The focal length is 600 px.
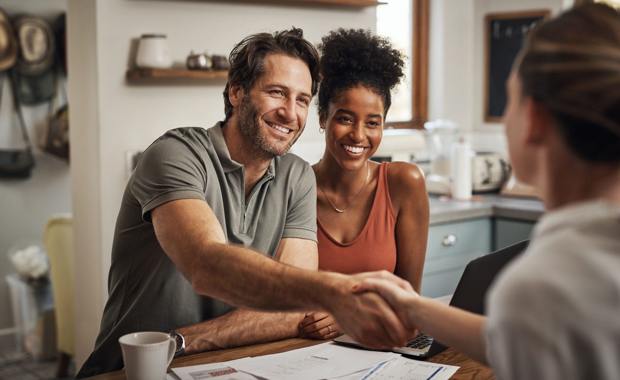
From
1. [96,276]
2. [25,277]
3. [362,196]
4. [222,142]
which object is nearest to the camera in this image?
[222,142]

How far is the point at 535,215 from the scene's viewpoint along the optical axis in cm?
293

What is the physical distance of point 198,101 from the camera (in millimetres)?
2760

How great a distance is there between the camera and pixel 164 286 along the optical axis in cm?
155

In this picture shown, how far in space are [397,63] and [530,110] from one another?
136cm

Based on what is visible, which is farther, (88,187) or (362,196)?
(88,187)

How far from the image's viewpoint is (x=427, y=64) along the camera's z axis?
418cm

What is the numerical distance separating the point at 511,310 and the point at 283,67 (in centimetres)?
126

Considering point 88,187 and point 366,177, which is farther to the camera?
point 88,187

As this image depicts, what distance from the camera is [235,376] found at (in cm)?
116

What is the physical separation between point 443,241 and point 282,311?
6.30 feet

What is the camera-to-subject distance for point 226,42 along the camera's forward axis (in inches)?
111

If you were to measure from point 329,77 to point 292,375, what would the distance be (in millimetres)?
1100

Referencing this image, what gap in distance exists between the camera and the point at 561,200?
71cm

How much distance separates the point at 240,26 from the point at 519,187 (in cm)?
181

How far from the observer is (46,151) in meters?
4.00

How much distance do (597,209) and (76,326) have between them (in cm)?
265

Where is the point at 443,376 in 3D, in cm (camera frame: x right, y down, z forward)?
(26, 36, 117)

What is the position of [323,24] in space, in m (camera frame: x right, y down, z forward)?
(0.07, -0.85, 3.08)

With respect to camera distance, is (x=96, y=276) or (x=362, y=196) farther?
(x=96, y=276)

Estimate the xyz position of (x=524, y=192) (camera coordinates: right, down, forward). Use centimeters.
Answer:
(122, 1, 341)

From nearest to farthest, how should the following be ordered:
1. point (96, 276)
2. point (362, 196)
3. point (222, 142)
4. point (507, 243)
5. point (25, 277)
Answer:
point (222, 142) → point (362, 196) → point (96, 276) → point (507, 243) → point (25, 277)

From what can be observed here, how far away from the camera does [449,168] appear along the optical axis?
3.47 metres
